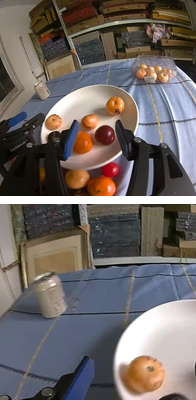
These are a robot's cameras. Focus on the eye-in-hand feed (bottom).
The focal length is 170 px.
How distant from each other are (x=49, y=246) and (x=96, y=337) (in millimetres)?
1170

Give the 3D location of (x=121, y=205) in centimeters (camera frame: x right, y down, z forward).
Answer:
(12.5, -72.4, 109.6)

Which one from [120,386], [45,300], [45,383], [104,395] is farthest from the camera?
[45,300]

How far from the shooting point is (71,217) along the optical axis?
4.145 feet

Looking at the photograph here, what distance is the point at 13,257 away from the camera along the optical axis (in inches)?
52.96

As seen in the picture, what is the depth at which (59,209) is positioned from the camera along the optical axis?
1254 mm

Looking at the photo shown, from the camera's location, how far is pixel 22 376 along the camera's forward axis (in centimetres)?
24.5

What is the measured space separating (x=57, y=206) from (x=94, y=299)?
1.221 m

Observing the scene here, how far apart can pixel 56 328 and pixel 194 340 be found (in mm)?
264

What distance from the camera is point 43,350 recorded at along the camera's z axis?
0.954ft

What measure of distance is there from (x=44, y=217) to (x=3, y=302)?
79.1 cm

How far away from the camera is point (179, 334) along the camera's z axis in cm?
24.3

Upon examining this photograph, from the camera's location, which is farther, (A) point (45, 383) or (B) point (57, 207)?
(B) point (57, 207)

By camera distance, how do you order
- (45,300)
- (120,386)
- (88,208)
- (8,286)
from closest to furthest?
1. (120,386)
2. (45,300)
3. (88,208)
4. (8,286)

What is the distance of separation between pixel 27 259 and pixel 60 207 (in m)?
0.508

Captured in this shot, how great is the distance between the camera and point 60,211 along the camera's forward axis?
125.8 cm

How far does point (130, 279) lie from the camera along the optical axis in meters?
0.464

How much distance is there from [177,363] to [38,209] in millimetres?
1583

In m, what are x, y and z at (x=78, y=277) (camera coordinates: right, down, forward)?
(-0.064, -0.077, 0.537)

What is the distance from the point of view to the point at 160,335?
0.246 m

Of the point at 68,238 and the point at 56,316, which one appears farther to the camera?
the point at 68,238

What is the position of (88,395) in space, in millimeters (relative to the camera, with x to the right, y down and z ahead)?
(-19, 123, 200)

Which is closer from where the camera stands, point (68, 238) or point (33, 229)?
point (68, 238)
